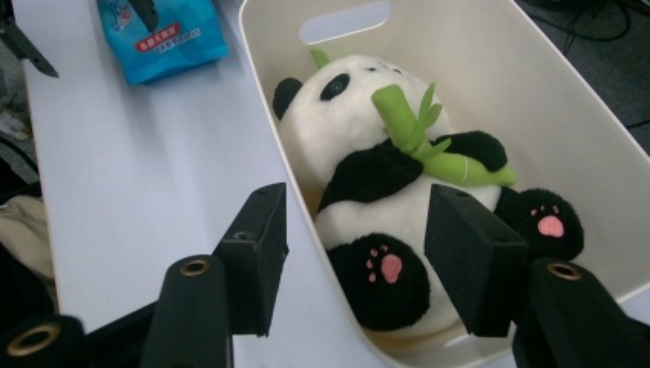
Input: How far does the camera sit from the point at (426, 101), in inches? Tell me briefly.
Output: The z-distance from the camera to the point at (426, 101) is 7.6 inches.
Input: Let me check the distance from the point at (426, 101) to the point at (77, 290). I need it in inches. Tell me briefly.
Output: distance from the point at (426, 101) to the point at (77, 290) is roughly 12.8 inches
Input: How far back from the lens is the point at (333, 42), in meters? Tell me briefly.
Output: The distance between the lens and the point at (333, 42) is 0.292 meters.
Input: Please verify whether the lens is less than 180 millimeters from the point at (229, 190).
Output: no
